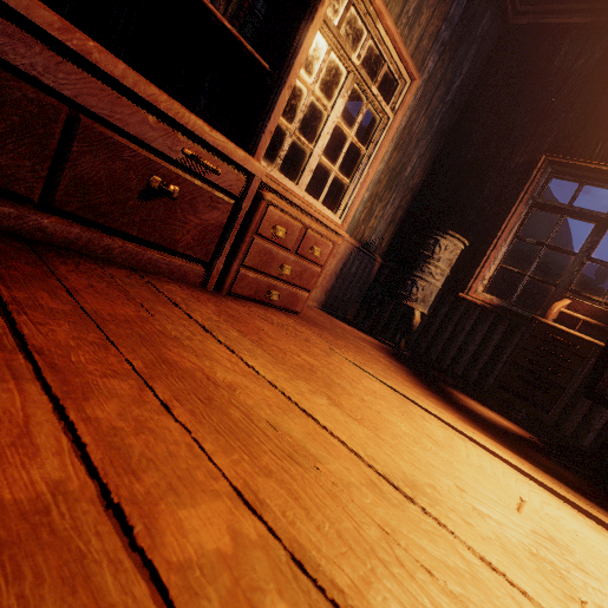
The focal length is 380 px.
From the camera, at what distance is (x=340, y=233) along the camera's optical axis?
12.8 ft

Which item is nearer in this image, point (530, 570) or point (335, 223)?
point (530, 570)

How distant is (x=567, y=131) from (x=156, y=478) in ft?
16.4

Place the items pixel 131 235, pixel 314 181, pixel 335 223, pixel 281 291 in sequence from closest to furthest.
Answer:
pixel 131 235
pixel 281 291
pixel 335 223
pixel 314 181

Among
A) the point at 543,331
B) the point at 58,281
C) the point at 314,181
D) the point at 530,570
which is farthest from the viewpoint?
the point at 314,181

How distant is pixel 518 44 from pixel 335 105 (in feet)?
9.02

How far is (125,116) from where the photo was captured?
1.65 metres

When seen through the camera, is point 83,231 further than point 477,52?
No

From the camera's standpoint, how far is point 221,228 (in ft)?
7.32

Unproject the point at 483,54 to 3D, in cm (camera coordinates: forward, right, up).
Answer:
(464, 204, 283)

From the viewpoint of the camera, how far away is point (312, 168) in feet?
11.3

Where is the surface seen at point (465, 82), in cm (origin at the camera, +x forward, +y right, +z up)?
(462, 184, 253)

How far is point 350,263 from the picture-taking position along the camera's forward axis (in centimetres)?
443

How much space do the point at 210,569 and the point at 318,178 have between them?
532 inches

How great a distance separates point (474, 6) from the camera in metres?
4.13

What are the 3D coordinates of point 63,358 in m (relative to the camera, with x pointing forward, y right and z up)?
(0.80, -0.53, -0.12)

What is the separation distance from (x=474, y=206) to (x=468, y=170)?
451 mm

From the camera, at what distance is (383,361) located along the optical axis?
288cm

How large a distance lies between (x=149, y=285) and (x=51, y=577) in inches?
59.1

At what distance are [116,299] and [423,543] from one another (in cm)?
121

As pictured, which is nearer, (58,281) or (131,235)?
(58,281)

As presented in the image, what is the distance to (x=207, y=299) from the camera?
6.74ft

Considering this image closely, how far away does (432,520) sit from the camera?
90 cm
